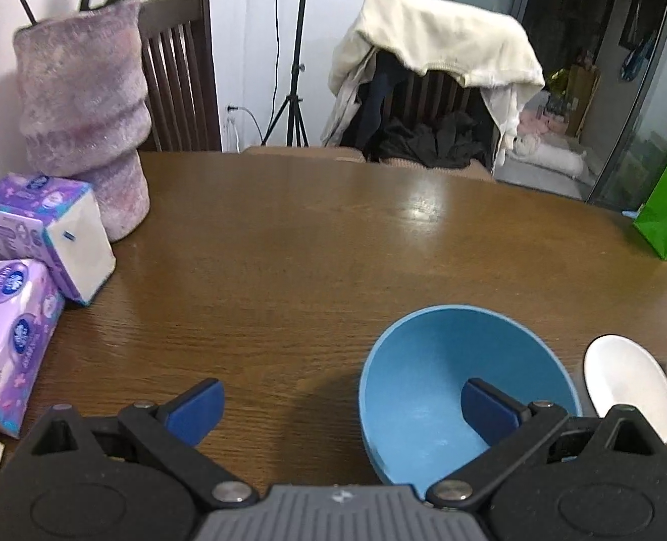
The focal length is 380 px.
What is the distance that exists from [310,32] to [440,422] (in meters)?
1.535

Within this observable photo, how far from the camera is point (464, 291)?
371 mm

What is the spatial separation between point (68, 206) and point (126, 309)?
4.24 inches

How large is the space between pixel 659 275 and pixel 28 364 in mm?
836

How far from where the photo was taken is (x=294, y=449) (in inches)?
9.46

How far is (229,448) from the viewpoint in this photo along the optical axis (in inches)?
9.20

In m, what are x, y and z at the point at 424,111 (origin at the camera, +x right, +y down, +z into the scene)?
(0.304, -0.543, 1.173)

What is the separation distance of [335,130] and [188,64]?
0.566 meters

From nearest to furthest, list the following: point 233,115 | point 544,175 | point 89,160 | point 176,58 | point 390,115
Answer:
point 89,160
point 176,58
point 390,115
point 233,115
point 544,175

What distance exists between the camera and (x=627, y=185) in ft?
7.462

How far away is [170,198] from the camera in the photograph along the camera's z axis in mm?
428

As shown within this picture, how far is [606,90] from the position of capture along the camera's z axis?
267.1cm

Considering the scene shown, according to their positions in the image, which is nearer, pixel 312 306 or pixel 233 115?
pixel 312 306

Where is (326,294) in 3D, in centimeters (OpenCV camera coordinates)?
(-0.7, 2.2, 34.6)

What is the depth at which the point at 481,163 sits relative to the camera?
48.70 inches

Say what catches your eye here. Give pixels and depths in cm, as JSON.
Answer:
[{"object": "white bowls", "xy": [631, 384], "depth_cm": 26.2}, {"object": "blue bowl", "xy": [447, 387], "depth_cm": 26.6}, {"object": "purple vase", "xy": [84, 110], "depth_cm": 24.8}]

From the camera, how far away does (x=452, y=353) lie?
0.263 meters

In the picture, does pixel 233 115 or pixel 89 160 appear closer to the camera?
pixel 89 160
